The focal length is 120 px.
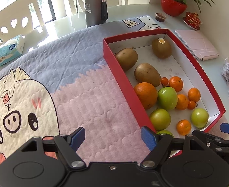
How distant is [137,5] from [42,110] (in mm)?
689

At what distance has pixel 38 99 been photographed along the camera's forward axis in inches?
10.49

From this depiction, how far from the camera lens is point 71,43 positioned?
13.52 inches

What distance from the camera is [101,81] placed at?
0.30 metres

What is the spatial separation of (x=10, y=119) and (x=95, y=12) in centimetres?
42.4

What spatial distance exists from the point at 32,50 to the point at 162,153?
439 millimetres

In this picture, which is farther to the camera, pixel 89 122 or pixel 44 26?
pixel 44 26

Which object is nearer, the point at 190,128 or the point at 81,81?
the point at 190,128

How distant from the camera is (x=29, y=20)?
1.387 feet

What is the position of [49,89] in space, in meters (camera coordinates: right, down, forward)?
(-0.166, -0.012, 0.281)

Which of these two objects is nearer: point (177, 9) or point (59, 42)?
point (59, 42)

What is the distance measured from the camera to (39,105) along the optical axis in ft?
0.86

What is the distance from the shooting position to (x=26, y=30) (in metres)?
0.45

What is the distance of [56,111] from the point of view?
0.846 feet

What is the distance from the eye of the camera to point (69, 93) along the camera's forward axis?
28.1 cm

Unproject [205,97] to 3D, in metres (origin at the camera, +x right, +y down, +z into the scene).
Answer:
(0.264, 0.006, 0.278)

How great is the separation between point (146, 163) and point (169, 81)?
27.6cm
